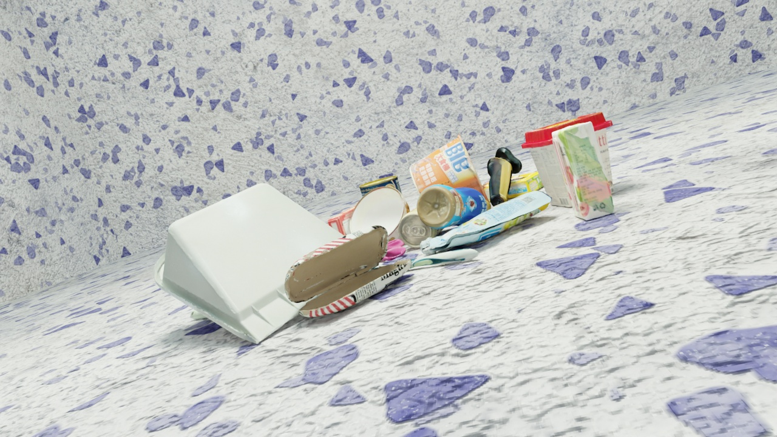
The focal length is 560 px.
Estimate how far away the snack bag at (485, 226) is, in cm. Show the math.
Edges: (425, 254), (548, 195)
True size across the view ≈ 19.4 cm
Apparent size = √((548 − 425)² + (254 − 195)²) = 136 px
Depth = focal length × true size / apparent size = 560 × 19.4 / 136 = 79.9 cm
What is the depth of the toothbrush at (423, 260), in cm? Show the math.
Edges: (380, 265), (478, 251)
True size across the view ≈ 13.0 cm
Apparent size = √((478 − 380)² + (265 − 251)²) = 99 px
Depth = focal length × true size / apparent size = 560 × 13.0 / 99 = 73.5 cm
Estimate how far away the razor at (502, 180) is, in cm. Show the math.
Edges: (513, 154), (491, 203)
True size across the view ≈ 10.2 cm
Apparent size = √((513 − 491)² + (203 − 154)²) = 54 px
Depth = focal length × true size / apparent size = 560 × 10.2 / 54 = 105.8 cm
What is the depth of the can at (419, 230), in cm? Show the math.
Edges: (408, 212), (434, 236)
True size across the view ≈ 5.8 cm
Apparent size = √((434 − 408)² + (236 − 212)²) = 35 px
Depth = focal length × true size / apparent size = 560 × 5.8 / 35 = 92.8 cm
